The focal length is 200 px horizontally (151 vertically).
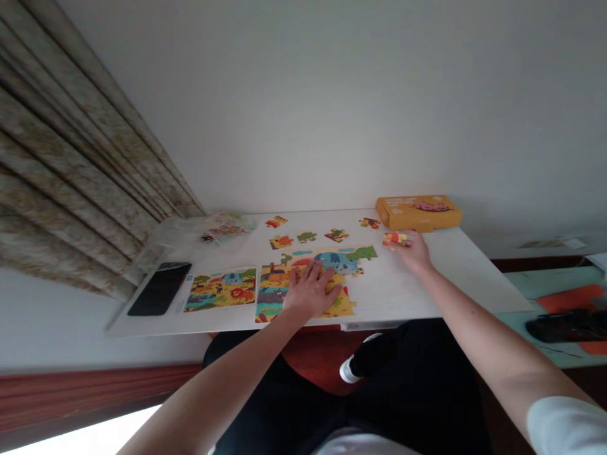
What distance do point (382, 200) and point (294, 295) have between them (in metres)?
0.472

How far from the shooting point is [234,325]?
0.418m

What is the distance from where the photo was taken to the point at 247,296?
0.466 m

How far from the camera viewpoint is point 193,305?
0.465m

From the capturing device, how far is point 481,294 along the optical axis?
44.1cm

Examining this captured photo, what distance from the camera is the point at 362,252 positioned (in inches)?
21.17

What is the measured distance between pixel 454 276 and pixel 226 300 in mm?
566

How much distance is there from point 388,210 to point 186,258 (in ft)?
2.000

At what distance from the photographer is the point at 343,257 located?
529 mm

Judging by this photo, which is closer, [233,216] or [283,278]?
[283,278]

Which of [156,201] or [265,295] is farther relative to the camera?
[156,201]

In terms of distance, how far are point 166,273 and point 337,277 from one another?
1.422ft

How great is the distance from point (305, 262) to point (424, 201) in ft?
1.496

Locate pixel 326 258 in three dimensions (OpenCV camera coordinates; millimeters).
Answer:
(65, 113, 534)

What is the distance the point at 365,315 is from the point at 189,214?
65.4 centimetres

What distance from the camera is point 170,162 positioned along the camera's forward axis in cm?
52.7

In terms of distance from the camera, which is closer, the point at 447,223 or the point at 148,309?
the point at 148,309

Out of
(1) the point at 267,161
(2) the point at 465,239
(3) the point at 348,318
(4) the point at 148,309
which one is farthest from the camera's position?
(1) the point at 267,161

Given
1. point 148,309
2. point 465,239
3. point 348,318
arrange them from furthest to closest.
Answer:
point 465,239, point 148,309, point 348,318

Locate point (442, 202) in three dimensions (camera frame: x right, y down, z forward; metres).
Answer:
(0.446, -0.106, 0.601)

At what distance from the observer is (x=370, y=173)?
2.647 feet

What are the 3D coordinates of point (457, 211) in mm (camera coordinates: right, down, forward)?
(479, -65, 575)

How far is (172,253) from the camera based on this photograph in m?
0.565
